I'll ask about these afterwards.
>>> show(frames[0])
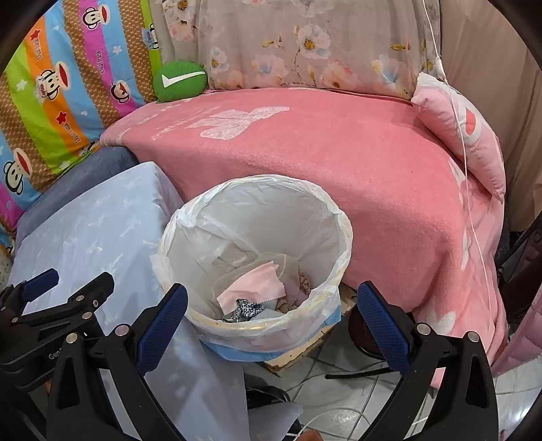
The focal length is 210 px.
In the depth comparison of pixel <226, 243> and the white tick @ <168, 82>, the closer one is pixel <226, 243>.
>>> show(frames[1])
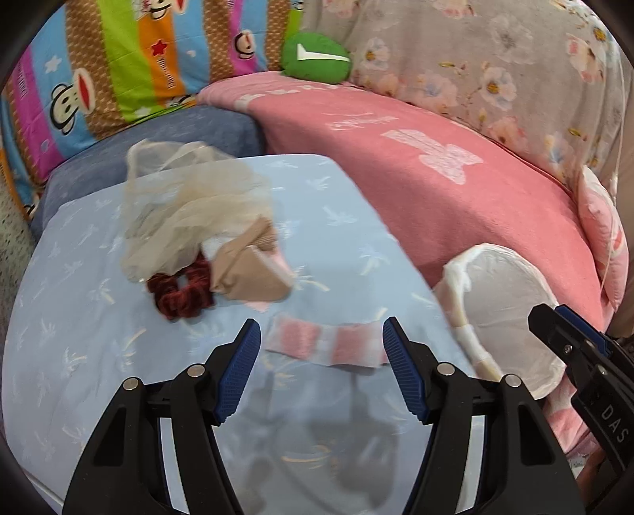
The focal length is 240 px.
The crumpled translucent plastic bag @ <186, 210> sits 19.5 centimetres from the camera.
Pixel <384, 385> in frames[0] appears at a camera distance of 60.7 centimetres.
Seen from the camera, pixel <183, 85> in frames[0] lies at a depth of 96.6 centimetres.
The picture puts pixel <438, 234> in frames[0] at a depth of 22.9 centimetres.
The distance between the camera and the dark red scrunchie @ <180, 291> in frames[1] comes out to 20.3 centimetres.
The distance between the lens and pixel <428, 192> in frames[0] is 25.8 centimetres.
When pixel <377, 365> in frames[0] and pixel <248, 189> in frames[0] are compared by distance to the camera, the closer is pixel <248, 189> in frames[0].
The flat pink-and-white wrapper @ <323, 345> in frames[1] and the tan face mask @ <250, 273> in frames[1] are 9.3 centimetres apart.
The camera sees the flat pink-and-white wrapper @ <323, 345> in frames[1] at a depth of 21.4 centimetres.
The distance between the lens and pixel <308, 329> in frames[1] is 22.3 centimetres.
